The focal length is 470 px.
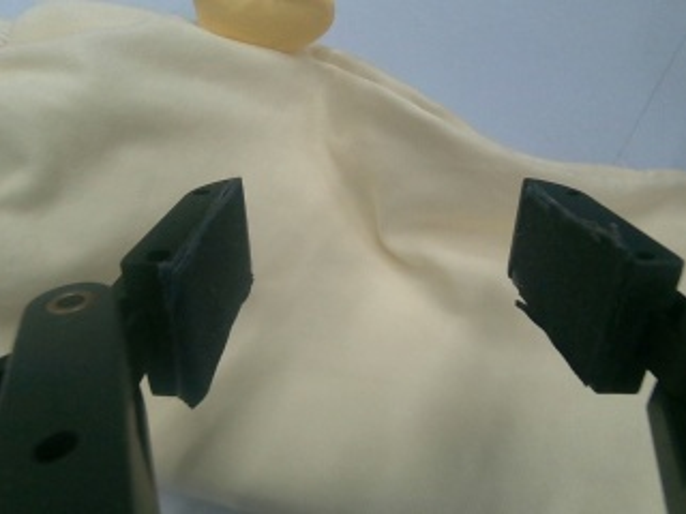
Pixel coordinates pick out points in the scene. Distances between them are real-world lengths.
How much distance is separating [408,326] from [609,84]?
0.625 ft

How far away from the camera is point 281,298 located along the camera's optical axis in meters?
0.17

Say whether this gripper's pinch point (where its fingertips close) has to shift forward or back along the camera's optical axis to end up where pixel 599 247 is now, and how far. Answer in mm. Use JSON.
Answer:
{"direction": "back", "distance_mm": 23}

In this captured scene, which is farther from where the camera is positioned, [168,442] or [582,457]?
[582,457]

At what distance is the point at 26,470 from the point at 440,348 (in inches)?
5.41

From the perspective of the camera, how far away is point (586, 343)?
3.45 inches

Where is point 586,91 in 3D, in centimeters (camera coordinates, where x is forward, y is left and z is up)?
(24.6, -13.0, 8.9)

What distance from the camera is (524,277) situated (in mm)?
110

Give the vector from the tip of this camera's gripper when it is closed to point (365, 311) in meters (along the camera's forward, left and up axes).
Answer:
(0.063, -0.002, -0.025)

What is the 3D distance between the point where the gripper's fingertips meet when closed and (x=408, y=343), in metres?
0.07

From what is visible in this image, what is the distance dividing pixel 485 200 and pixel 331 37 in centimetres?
11.6

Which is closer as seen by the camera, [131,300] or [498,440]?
[131,300]

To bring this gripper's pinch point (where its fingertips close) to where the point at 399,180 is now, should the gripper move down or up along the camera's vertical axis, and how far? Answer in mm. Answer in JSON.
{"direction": "up", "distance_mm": 25}

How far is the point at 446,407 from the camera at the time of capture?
0.519 ft

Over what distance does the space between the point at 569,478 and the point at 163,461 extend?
0.437 ft

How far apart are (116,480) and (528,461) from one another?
5.82 inches

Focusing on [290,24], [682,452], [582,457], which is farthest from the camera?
[290,24]

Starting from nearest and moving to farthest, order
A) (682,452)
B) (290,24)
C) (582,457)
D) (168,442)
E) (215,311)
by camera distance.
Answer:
(682,452)
(215,311)
(168,442)
(582,457)
(290,24)

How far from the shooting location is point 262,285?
167mm

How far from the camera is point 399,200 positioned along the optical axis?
0.18 metres

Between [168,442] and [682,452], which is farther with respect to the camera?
[168,442]

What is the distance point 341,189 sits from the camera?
18.6cm

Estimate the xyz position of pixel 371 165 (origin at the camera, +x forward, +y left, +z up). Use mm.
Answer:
(185, -12, 36)

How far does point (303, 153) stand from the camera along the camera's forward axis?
18.9cm

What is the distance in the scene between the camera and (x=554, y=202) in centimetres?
10.0

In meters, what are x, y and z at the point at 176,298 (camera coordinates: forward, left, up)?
(0.079, 0.028, -0.007)

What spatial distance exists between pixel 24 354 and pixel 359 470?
0.351 feet
